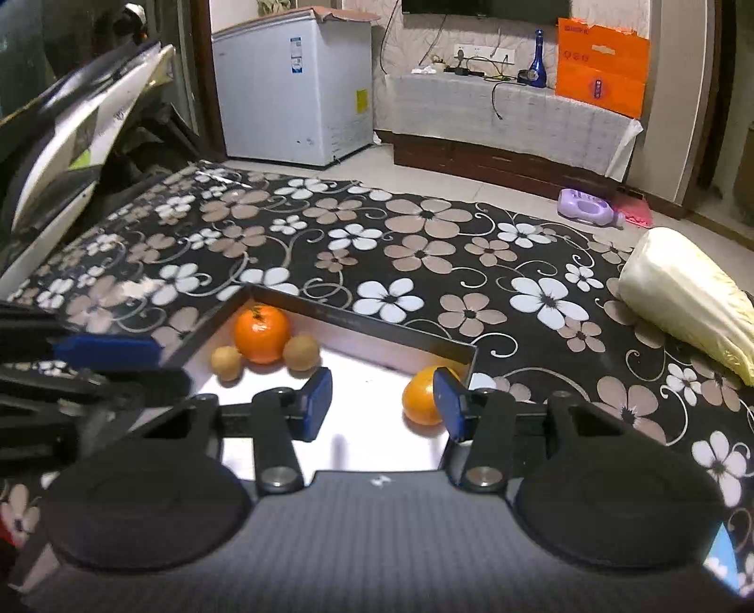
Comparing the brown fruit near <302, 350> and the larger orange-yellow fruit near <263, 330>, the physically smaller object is the brown fruit.
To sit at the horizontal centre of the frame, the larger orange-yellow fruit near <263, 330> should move right.
